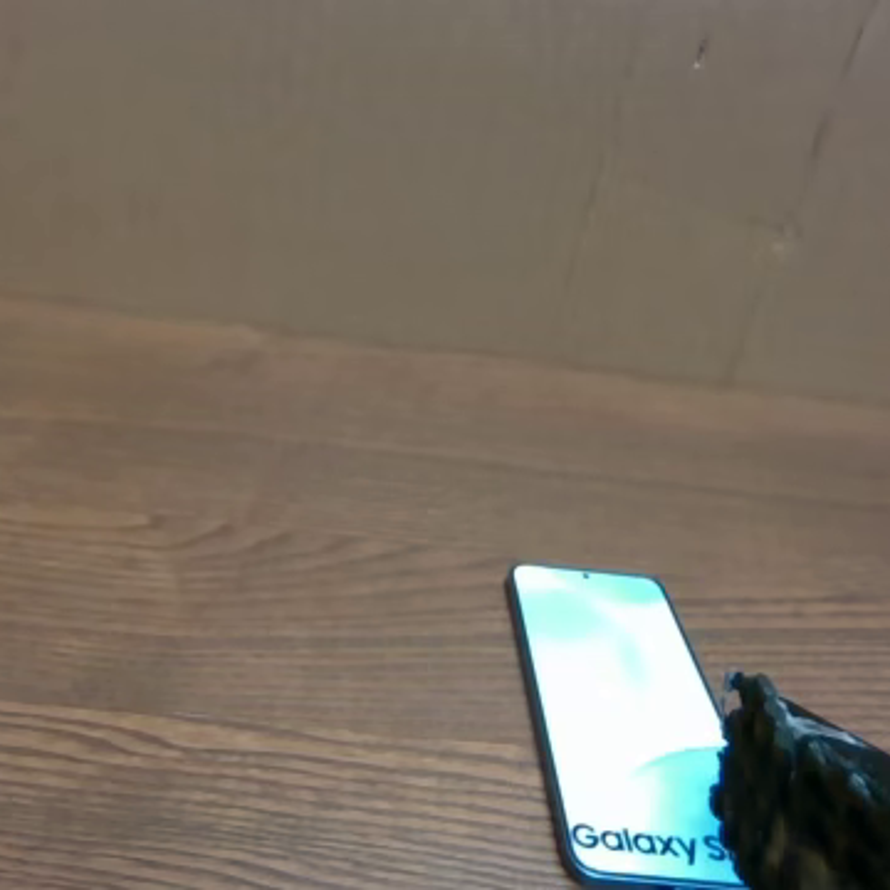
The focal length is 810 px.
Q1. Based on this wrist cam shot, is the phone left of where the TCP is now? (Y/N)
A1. N.

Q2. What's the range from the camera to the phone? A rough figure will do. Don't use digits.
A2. Thirty-three centimetres.

